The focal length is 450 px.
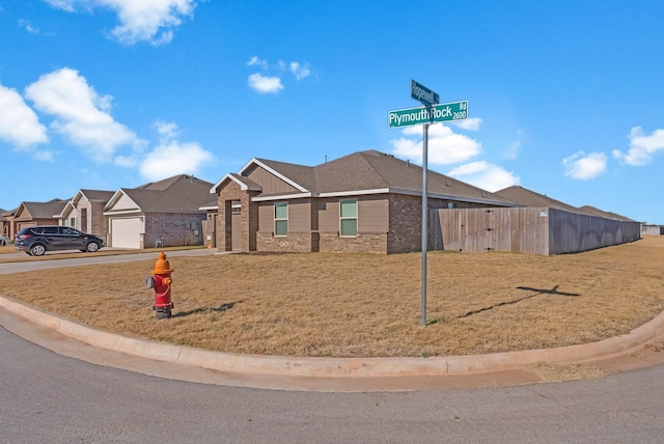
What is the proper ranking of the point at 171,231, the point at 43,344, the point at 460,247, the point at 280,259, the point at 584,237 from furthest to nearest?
the point at 171,231, the point at 584,237, the point at 460,247, the point at 280,259, the point at 43,344

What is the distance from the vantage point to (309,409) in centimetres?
420

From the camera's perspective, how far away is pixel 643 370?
536 cm

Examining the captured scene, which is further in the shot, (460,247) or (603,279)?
(460,247)

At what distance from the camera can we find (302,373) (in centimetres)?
517

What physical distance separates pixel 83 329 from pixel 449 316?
19.3ft

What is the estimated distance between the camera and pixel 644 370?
5.36 metres

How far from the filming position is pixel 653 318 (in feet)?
25.5

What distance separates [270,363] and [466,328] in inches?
121

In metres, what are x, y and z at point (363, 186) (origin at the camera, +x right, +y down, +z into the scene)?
(1.36, -1.54, 19.20)

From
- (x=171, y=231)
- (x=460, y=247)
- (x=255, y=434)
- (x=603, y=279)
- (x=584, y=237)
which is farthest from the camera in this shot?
(x=171, y=231)

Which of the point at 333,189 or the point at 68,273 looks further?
the point at 333,189

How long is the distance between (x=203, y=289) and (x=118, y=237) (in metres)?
26.4

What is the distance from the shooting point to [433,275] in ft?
41.4

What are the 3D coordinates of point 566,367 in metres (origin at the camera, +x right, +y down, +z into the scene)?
(2.83, 1.76, 5.39)

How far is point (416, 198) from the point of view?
20438 millimetres

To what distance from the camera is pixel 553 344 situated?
596 centimetres

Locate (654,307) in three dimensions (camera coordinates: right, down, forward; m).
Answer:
(6.36, 1.69, 8.83)

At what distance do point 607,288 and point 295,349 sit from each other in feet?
28.5

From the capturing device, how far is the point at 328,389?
187 inches

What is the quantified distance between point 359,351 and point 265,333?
1562 mm

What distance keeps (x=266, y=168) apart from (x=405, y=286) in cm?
1304

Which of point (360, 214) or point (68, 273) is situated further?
point (360, 214)
